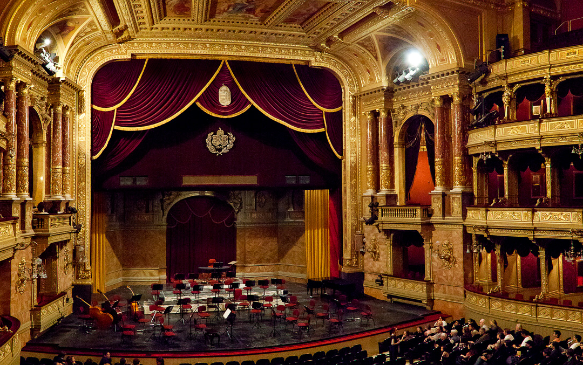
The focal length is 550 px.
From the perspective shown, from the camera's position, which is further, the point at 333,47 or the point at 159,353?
the point at 333,47

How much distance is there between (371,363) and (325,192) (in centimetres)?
1483

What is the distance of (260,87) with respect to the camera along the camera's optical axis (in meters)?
25.9

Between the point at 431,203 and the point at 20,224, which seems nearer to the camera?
the point at 20,224

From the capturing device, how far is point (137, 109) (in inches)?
957

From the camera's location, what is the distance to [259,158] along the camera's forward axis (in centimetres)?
2653

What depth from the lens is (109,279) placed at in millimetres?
26940

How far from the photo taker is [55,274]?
20117mm

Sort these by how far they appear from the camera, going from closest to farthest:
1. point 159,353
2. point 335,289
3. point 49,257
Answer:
point 159,353
point 49,257
point 335,289

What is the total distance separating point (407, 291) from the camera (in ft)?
79.0

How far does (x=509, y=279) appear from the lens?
919 inches

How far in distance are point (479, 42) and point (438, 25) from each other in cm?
213

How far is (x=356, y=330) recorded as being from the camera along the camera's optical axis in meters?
19.2

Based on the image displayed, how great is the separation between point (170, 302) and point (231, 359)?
7.60 m

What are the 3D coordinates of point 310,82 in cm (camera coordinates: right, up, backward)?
(91, 491, -2722)

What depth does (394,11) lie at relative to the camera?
22.2m

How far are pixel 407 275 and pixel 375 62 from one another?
9895 mm

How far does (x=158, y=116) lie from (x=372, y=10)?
1015cm

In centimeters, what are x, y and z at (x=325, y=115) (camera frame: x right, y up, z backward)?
(164, 328, -2713)

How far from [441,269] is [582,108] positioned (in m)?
8.31

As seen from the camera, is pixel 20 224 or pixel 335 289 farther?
pixel 335 289

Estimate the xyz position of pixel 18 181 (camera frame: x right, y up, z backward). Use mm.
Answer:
(-9120, 21, -17822)

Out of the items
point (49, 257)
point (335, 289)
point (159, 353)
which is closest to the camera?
point (159, 353)
